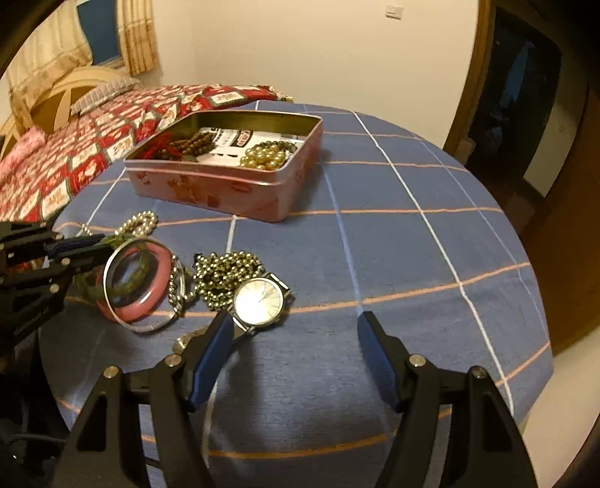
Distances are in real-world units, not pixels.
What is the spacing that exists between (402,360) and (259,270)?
4.40 inches

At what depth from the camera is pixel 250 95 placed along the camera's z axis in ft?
1.627

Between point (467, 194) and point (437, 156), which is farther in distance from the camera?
point (437, 156)

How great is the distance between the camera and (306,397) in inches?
4.24

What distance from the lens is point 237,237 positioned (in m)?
0.183

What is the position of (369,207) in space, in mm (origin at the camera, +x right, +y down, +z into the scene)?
(72, -46, 207)

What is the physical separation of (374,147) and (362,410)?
1.030ft

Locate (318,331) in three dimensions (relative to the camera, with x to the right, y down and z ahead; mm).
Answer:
(15, 46, 135)

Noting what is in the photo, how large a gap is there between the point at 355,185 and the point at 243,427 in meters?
0.232

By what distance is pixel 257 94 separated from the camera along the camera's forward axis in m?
0.515

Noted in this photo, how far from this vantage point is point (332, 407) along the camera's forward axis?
103 mm

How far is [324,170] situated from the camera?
0.246m

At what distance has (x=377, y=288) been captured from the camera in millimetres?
154

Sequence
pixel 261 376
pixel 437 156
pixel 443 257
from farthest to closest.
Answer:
pixel 437 156 > pixel 443 257 > pixel 261 376

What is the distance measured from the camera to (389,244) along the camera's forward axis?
0.590 ft

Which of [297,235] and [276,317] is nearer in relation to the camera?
[276,317]

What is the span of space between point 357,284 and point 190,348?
11.7 cm
